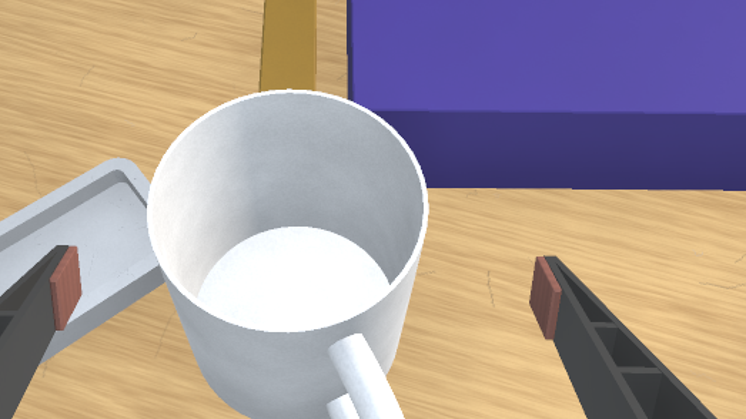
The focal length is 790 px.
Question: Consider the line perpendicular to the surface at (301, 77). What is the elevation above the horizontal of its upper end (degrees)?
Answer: 90

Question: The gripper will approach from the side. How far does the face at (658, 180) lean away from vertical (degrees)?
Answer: 0

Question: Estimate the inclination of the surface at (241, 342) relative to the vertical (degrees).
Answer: 0

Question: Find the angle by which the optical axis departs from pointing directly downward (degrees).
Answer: 30

